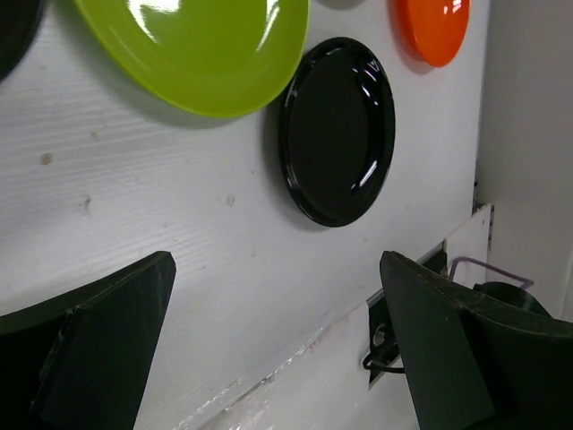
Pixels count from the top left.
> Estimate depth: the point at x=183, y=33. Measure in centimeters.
18.9 centimeters
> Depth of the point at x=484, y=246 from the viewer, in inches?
25.8 inches
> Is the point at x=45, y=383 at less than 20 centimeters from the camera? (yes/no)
Yes
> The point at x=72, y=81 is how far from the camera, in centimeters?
16.2 centimeters
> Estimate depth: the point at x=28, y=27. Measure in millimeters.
137 millimeters
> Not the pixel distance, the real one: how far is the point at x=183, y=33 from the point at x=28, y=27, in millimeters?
73 millimeters
